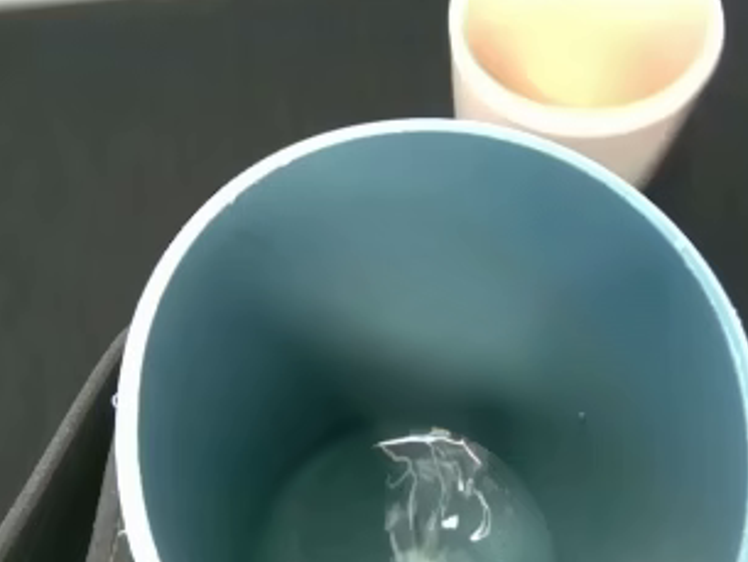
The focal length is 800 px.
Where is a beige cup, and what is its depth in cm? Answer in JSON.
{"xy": [582, 15], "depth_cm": 26.2}
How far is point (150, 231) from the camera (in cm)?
35.6
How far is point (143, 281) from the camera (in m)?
0.35
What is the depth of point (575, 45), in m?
0.27
